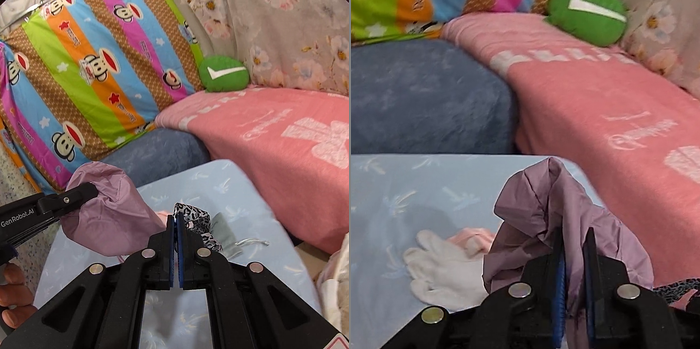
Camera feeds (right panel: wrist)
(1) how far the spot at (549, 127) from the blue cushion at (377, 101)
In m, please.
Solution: Approximately 0.383 m
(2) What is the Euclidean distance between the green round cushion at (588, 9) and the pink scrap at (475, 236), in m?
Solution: Approximately 1.039 m
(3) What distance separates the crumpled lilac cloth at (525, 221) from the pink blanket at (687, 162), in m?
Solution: Approximately 0.527 m
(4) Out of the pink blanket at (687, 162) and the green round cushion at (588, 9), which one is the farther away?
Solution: The green round cushion
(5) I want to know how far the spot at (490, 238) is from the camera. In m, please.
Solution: Approximately 0.327 m
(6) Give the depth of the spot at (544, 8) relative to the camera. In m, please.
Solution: Approximately 1.053 m
